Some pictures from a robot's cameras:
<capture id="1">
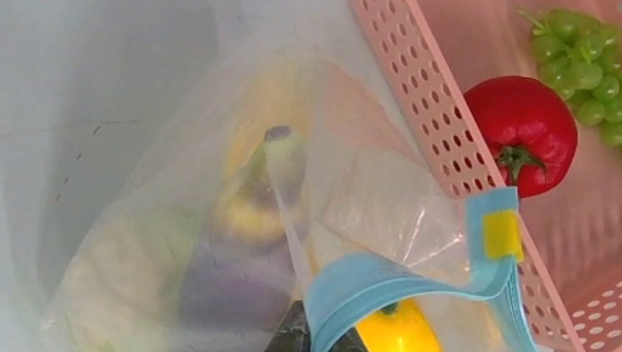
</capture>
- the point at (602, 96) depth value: 44 centimetres.
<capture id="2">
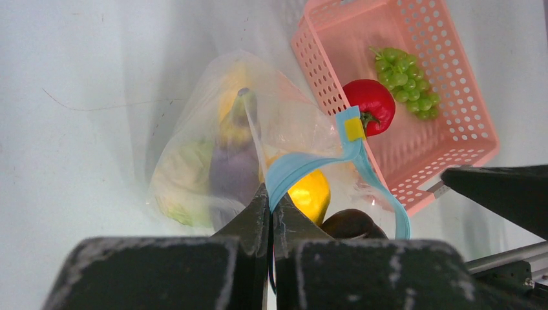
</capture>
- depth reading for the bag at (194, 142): 35 centimetres.
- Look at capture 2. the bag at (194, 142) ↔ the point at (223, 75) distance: 10 centimetres.
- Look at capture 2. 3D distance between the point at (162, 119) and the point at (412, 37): 40 centimetres.
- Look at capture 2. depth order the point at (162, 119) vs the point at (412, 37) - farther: The point at (412, 37).
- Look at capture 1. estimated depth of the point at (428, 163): 43 centimetres.
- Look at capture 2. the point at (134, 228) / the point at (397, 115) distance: 42 centimetres.
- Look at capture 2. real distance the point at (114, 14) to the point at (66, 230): 27 centimetres.
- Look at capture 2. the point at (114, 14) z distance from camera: 34 centimetres.
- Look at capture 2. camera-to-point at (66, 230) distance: 32 centimetres.
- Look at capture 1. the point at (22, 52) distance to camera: 37 centimetres.
